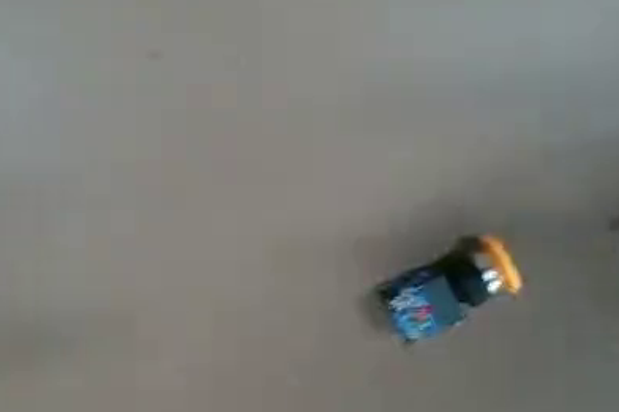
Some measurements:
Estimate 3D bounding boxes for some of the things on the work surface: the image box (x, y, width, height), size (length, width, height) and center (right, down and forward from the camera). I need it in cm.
1. yellow plastic object: [478, 235, 45, 59], [3.4, 1.1, 3.0], [11.1, 3.3, 38.2] cm
2. small bottle with orange cap: [377, 235, 146, 106], [7.7, 3.8, 2.9], [8.3, 5.0, 38.2] cm

